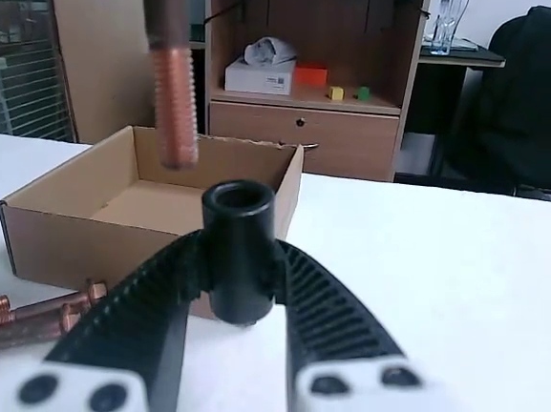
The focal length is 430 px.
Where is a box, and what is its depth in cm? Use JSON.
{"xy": [50, 228], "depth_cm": 24.0}
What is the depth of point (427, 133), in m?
2.03
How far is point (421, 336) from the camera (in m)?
0.24
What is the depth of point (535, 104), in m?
1.72
